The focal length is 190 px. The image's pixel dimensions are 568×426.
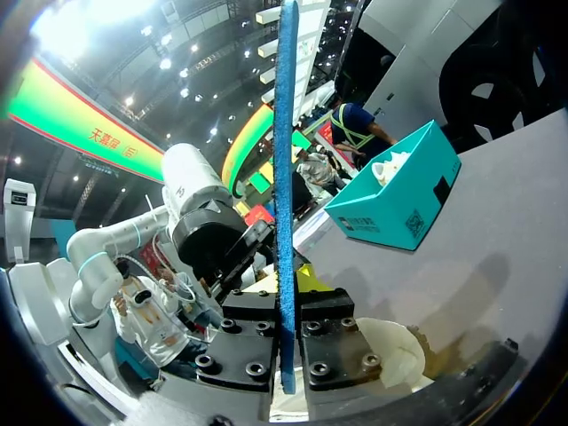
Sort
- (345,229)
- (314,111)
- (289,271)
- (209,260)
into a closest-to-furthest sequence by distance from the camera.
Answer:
1. (289,271)
2. (209,260)
3. (345,229)
4. (314,111)

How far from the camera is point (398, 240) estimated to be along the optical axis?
1.095 ft

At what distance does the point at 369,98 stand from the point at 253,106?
5.91 metres

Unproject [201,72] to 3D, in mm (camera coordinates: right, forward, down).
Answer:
(-2595, 4182, -3960)

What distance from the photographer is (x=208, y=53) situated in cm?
380.4

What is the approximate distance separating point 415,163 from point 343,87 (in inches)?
100.68

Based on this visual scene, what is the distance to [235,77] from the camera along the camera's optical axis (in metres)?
5.09

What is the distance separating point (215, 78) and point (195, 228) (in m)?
6.40

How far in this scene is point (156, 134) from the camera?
15.426 ft

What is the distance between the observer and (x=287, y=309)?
2.95 inches

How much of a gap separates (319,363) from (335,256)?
57.9 centimetres

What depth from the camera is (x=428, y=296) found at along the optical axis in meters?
0.19

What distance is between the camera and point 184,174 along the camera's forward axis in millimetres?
271

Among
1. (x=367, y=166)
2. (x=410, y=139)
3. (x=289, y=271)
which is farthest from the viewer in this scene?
(x=367, y=166)

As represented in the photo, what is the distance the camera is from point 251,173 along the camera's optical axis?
24.410ft

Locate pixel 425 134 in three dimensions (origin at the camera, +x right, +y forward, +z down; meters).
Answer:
(0.309, 0.320, -0.157)

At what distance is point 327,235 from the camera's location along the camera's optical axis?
2.844 feet

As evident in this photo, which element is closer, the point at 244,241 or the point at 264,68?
the point at 244,241

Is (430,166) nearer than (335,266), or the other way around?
(430,166)

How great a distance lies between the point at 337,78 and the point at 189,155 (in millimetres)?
2677

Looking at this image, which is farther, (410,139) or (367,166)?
(367,166)

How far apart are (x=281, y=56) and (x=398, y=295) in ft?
1.09

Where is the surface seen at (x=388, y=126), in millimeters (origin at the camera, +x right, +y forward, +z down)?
(1305, 2061, -1016)
